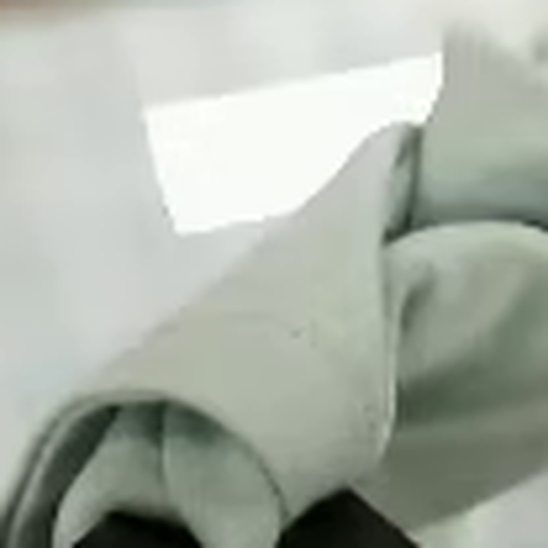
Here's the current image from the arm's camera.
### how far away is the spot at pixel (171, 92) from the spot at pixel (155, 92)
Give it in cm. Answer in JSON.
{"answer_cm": 0.9}

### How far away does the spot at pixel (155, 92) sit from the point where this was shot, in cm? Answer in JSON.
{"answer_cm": 70.9}

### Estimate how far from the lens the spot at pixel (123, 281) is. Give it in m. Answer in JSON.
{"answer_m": 0.647}

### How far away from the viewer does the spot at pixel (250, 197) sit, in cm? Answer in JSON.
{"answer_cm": 68.7}

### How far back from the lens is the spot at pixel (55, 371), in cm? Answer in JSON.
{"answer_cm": 61.5}

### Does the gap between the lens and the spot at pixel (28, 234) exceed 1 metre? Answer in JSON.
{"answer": false}

